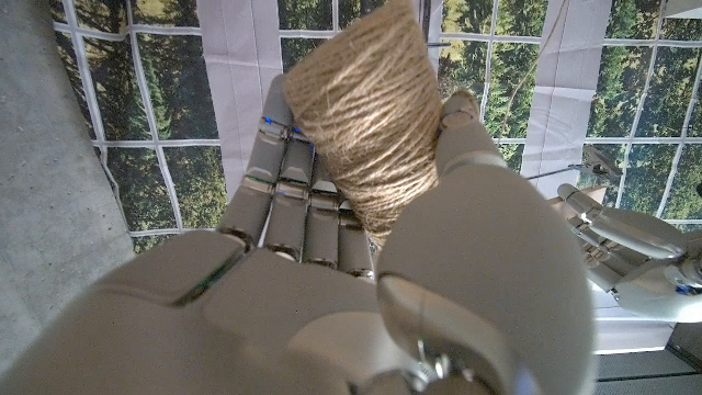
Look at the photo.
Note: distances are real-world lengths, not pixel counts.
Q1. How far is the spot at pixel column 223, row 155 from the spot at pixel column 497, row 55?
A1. 26 in

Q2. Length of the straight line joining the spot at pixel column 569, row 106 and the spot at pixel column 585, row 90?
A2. 2 in

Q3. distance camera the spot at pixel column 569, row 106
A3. 23 in

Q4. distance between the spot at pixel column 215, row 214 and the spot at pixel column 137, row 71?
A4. 12 in

